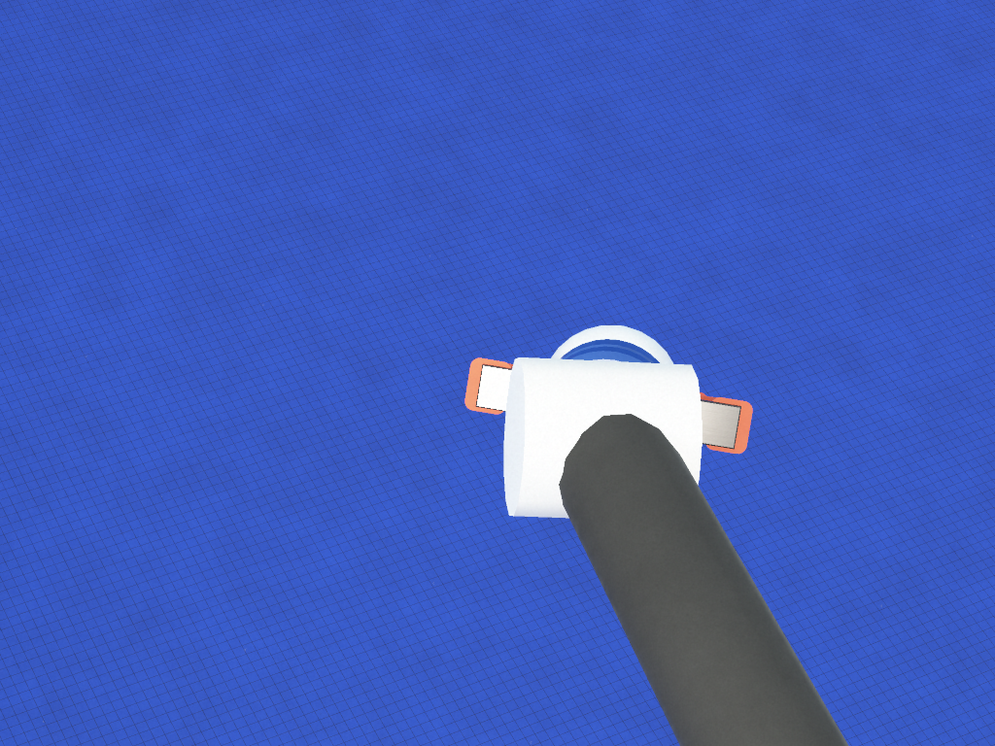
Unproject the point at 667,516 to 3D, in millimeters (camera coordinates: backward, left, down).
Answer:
(-778, -54, 46)

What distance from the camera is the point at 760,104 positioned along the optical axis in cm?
283.7

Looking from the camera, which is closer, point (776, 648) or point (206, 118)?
point (776, 648)

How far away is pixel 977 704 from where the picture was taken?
229.8 cm

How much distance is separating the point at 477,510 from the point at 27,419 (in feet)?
1.478

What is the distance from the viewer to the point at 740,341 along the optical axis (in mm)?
2578

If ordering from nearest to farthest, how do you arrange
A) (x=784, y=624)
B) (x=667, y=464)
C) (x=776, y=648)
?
(x=776, y=648)
(x=667, y=464)
(x=784, y=624)

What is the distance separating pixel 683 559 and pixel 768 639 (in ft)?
0.147

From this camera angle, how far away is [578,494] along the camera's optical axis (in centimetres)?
81.3

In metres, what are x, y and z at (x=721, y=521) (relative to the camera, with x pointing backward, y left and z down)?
(-2.410, -0.221, 0.147)

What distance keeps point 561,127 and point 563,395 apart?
195.9 centimetres

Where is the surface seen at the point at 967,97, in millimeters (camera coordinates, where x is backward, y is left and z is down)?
(-2890, -557, -327)

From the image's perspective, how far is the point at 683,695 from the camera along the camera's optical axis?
717 mm

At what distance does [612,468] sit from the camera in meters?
0.806

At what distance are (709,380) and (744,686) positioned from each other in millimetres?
1840

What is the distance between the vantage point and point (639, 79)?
9.322 feet

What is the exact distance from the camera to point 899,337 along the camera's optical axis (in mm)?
2610

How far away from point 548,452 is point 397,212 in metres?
1.834

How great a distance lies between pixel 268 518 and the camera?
7.693 feet

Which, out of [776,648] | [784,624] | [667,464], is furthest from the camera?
[784,624]

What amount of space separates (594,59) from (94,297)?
0.694m

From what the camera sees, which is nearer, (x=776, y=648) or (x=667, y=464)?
(x=776, y=648)
